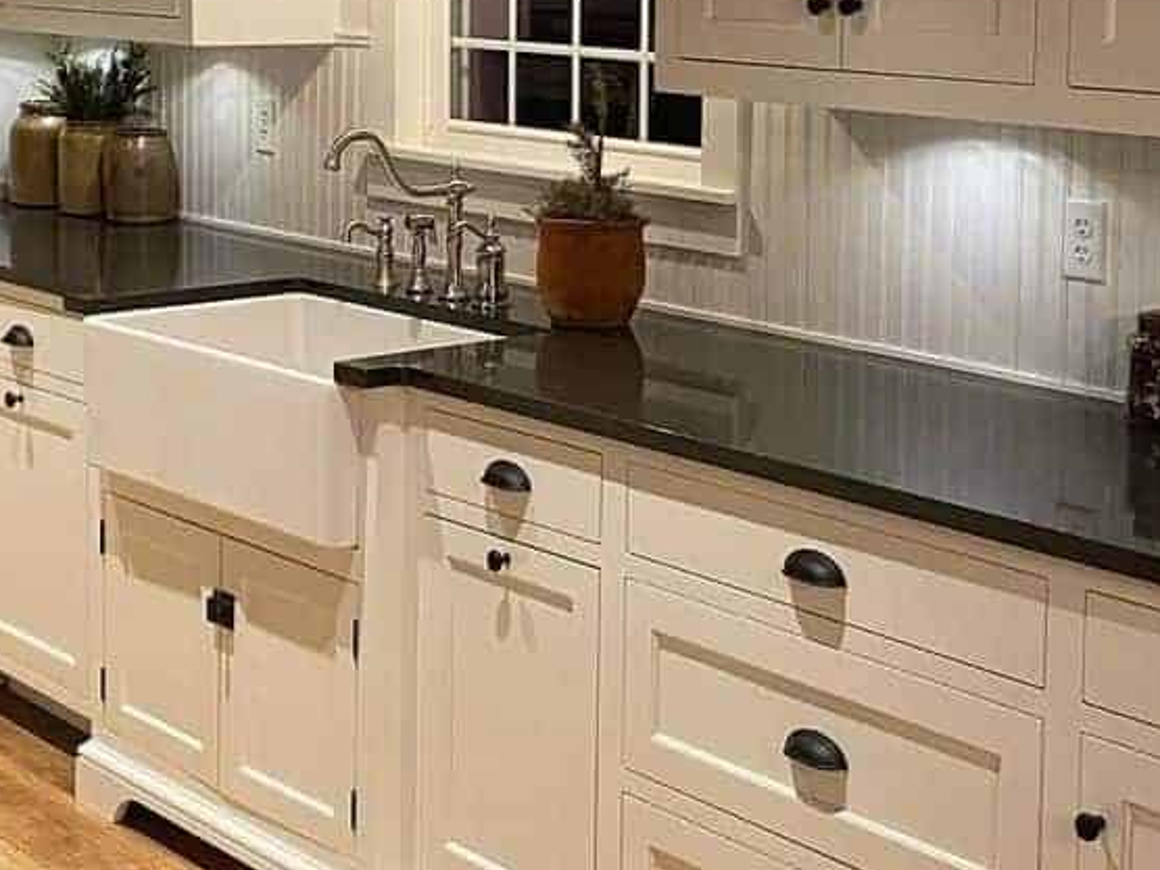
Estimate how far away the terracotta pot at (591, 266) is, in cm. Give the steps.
Edge pixels: (590, 218), (590, 331)
True size ≈ 18.0 cm
Size in the image = 331 - 218 = 113 px
Focal length ≈ 2330 px
Depth = focal length × true size / size in the image = 2330 × 18.0 / 113 = 371.2 cm
